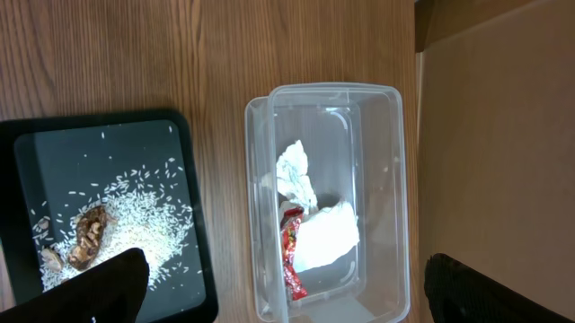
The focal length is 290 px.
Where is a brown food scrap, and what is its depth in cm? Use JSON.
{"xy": [92, 221], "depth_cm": 32.0}
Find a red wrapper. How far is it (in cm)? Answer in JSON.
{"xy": [294, 213], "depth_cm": 37.9}
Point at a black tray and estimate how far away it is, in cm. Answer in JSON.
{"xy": [29, 191], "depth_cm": 31.0}
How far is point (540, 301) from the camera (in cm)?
38.2
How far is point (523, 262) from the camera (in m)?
0.398
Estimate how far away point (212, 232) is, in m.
0.393
